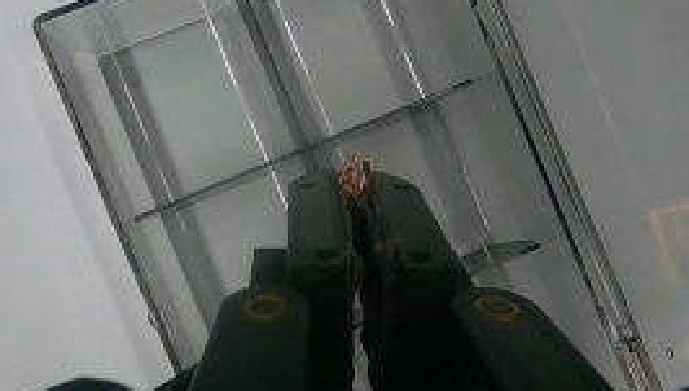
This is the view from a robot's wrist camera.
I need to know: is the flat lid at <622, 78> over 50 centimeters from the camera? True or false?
False

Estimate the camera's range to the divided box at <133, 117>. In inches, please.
~8 inches

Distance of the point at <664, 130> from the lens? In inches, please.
~9 inches

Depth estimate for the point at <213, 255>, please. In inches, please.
~8 inches

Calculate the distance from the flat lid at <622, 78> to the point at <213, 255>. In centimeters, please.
~17 centimeters

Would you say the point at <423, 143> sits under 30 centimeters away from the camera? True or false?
True

